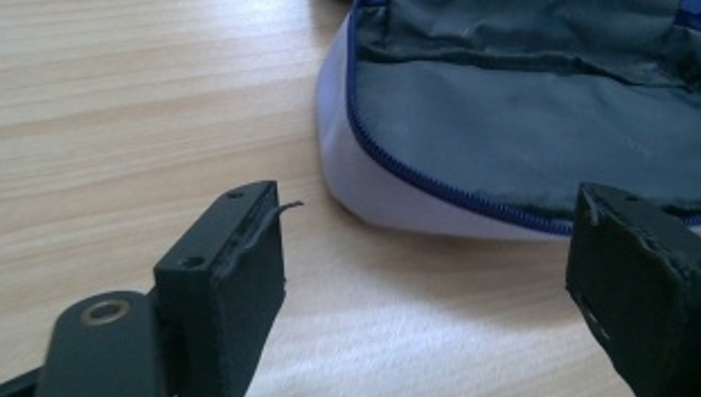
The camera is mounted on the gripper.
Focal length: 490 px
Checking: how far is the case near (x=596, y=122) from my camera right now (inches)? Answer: 8.9 inches.
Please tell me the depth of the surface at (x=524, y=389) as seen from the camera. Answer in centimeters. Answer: 16.0 centimeters.
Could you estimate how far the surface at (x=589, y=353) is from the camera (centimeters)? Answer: 16.9 centimeters.
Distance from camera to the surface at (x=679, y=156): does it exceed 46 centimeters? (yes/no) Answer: No.
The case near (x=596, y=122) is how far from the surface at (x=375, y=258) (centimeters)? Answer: 13.0 centimeters.
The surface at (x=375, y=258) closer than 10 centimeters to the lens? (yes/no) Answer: No.
